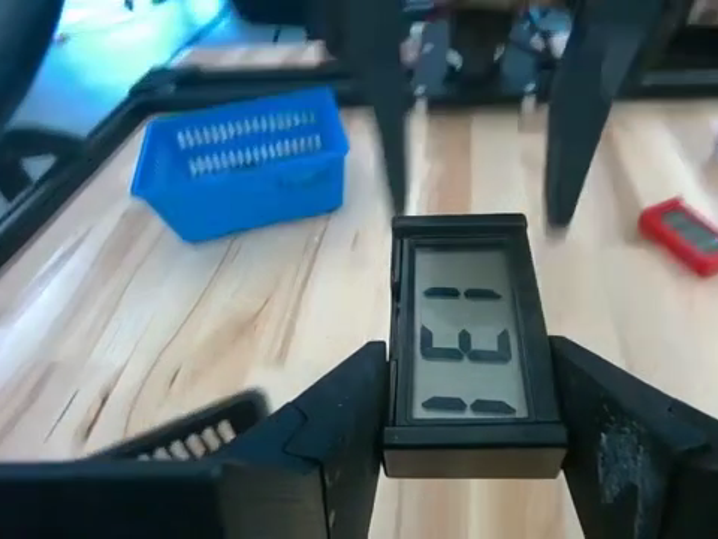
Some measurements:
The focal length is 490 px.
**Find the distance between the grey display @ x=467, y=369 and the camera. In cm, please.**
9.6

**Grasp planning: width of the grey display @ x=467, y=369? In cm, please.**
2.2

